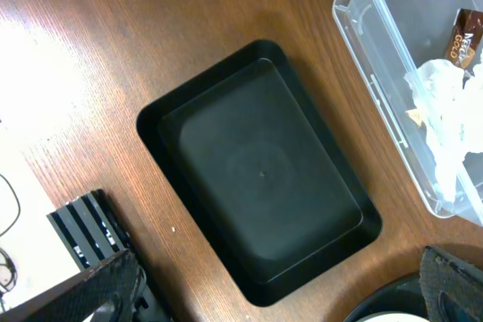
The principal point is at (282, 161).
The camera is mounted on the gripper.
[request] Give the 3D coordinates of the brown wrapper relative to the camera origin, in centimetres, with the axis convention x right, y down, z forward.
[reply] (23.3, -17.1, 35.4)
